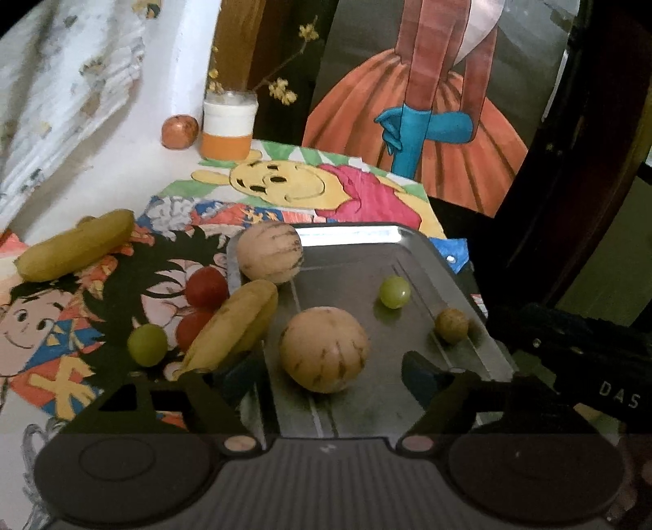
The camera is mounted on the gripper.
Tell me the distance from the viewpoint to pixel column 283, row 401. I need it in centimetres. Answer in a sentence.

Pixel column 283, row 401 has a depth from the camera of 17.1 cm.

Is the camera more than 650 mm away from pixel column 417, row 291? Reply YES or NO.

NO

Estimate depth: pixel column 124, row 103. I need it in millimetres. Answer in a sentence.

The distance between the lens and pixel column 124, row 103 is 283 mm.

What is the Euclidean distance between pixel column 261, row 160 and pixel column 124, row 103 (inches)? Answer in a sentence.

In the real scene, pixel column 261, row 160 and pixel column 124, row 103 are separated by 9.5 in, point to point.

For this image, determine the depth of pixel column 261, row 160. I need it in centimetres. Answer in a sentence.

From where the picture was taken, pixel column 261, row 160 is about 44.9 cm away.

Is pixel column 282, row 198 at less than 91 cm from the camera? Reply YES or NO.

YES

